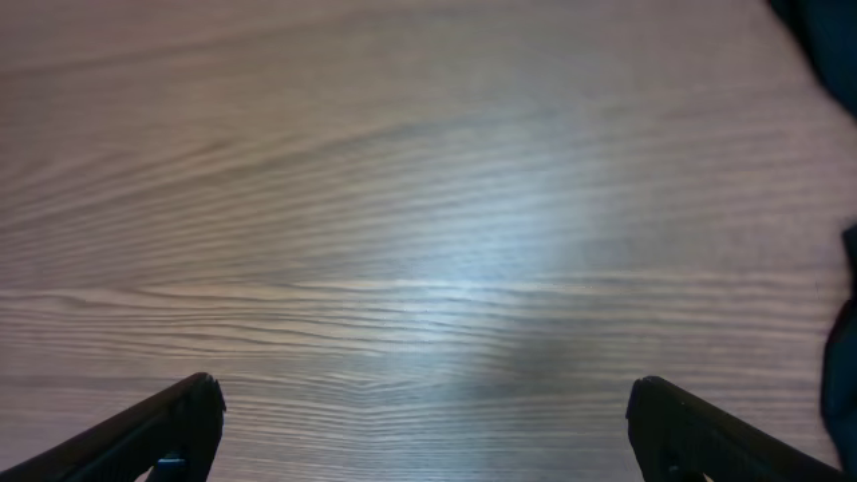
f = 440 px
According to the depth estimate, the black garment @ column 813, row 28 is 27.6 cm from the camera.
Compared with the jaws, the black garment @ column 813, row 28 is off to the right.
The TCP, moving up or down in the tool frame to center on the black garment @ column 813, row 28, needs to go 7.9 cm up.
